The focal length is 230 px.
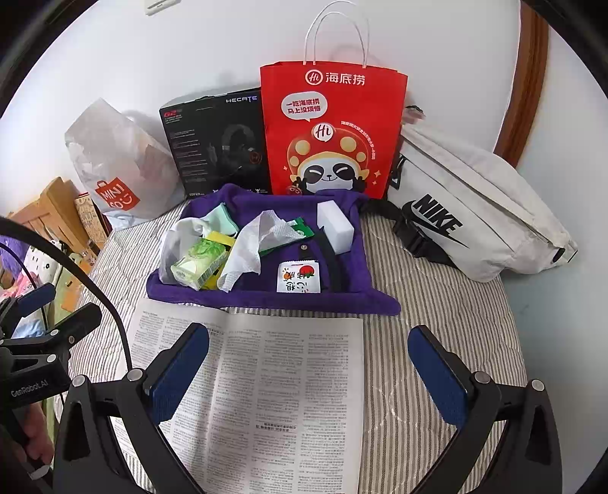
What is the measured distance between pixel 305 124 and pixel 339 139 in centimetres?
6.4

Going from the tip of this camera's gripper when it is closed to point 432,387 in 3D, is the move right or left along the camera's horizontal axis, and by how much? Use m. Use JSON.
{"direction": "right", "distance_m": 0.048}

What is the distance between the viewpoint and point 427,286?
0.351 meters

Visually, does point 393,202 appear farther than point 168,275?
Yes

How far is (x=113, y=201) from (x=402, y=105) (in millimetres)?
581

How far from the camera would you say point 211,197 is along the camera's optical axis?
0.434m

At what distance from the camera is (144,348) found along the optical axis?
0.281 m

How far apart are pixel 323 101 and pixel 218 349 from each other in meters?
0.405

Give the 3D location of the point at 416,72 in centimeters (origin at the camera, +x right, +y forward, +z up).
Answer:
(21.5, 31.9, 37.1)

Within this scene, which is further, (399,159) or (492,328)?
(399,159)

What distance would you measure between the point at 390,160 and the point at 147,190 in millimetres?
487

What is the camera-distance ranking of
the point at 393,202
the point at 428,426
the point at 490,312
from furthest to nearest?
the point at 393,202 > the point at 490,312 > the point at 428,426

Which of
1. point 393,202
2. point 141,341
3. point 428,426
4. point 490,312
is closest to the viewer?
point 428,426

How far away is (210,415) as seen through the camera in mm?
231

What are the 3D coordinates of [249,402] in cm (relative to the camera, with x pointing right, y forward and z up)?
(-7.4, 24.6, -18.0)

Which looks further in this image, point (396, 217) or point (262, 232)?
point (396, 217)

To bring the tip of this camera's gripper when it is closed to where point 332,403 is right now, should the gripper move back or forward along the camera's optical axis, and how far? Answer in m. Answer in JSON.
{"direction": "forward", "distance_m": 0.116}

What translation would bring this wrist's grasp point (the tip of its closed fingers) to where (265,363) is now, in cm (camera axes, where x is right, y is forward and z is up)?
(-5.8, 15.0, -10.1)

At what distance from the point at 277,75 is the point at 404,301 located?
0.403 metres

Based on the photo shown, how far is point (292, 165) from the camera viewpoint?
40.8cm

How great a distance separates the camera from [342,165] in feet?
1.292

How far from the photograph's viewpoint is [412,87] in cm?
35.2

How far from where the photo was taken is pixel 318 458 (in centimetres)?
20.0

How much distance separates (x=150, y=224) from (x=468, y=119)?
79.3cm

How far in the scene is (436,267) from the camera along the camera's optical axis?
375 millimetres

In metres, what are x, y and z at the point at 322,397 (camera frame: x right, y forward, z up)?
(0.016, 0.251, -0.172)

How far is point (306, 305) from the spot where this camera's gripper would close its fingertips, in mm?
194
